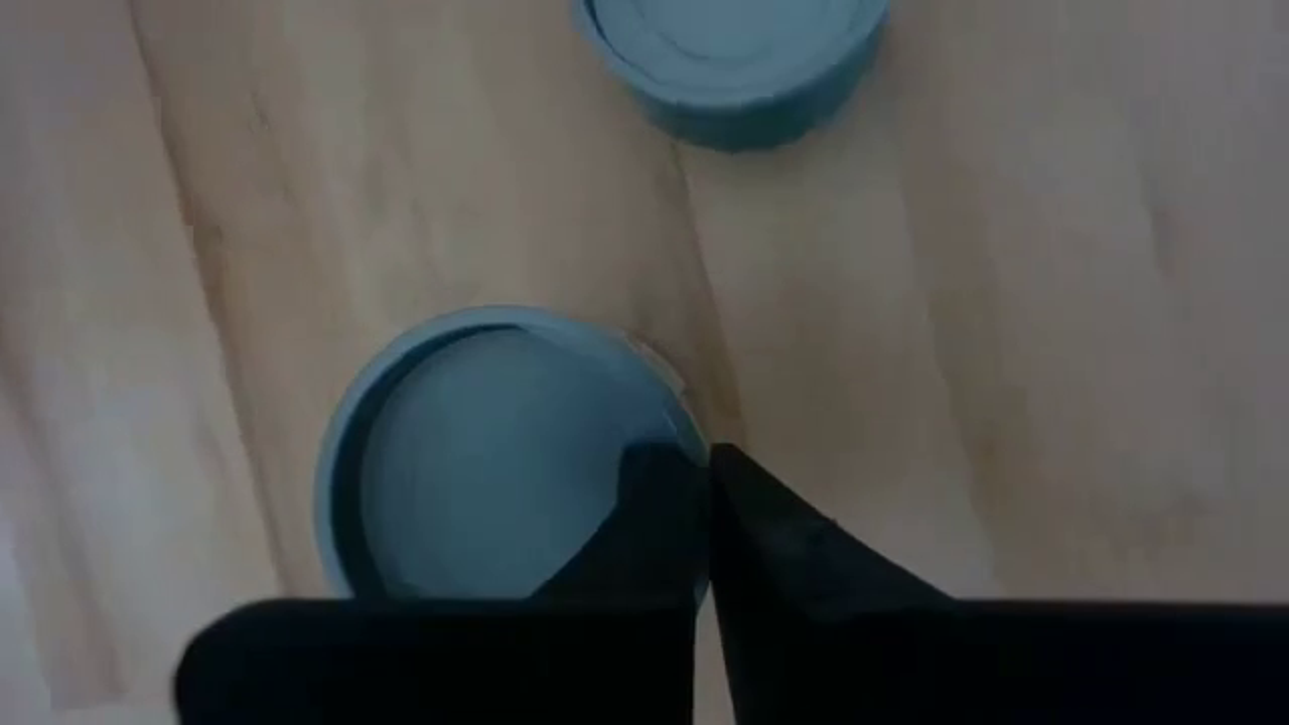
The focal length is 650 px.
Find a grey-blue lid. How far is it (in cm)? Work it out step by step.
Pixel: (520, 395)
Opposite edges: (333, 572), (623, 338)
Apparent span = √((623 - 333)² + (572 - 338)²) = 373 px
Real span ≈ 6.2 cm
Depth = focal length × real span / apparent span = 650 × 6.2 / 373 = 10.8 cm
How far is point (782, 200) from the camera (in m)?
0.151
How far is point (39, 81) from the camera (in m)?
0.189
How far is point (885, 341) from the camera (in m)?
0.149
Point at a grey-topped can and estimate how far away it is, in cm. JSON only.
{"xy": [740, 69], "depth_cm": 12.3}
